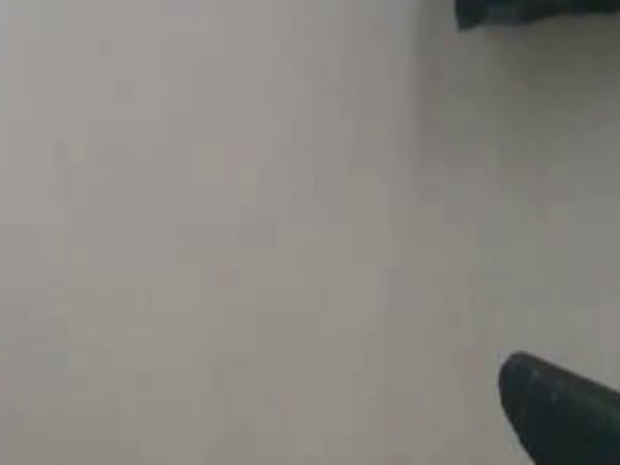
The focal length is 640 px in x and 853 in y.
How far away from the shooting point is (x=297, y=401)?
2.030ft

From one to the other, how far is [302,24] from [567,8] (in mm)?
189

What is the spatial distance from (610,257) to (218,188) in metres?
0.34

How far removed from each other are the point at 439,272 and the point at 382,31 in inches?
6.48

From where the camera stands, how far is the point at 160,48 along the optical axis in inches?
21.52

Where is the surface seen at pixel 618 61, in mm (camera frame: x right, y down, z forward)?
(230, -95, 548)

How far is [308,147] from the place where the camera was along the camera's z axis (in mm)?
560

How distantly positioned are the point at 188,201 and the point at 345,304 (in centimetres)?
16.0

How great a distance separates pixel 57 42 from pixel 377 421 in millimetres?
397

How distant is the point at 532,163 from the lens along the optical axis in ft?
1.86

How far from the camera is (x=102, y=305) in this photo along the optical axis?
0.59m

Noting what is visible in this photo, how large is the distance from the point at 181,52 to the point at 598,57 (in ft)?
1.08

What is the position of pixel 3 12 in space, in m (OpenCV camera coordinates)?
(-0.268, -0.146, 0.533)

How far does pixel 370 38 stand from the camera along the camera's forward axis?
54.3 cm

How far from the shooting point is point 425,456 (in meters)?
0.64

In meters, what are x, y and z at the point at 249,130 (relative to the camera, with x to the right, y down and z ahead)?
(-0.055, -0.065, 0.558)

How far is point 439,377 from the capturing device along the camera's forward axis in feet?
2.02

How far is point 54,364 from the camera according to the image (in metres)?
0.60
